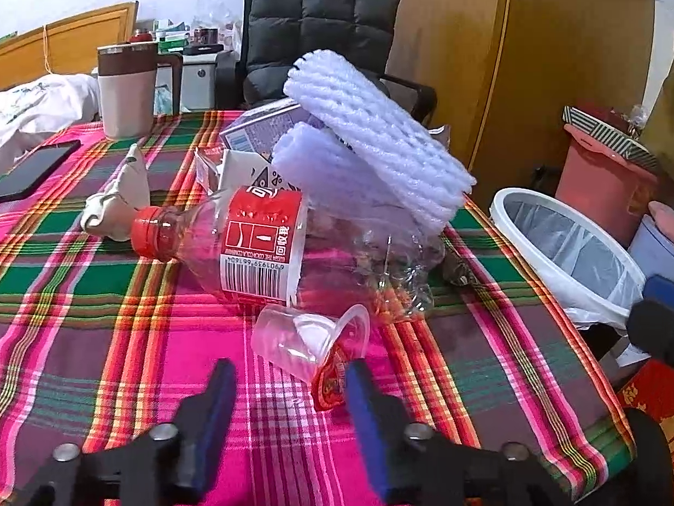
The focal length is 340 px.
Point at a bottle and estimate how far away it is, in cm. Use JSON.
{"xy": [252, 245], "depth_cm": 14.1}
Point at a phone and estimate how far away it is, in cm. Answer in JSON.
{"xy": [43, 162], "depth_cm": 32.1}
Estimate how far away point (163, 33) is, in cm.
90.0
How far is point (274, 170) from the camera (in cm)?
16.1
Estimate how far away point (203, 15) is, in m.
0.92
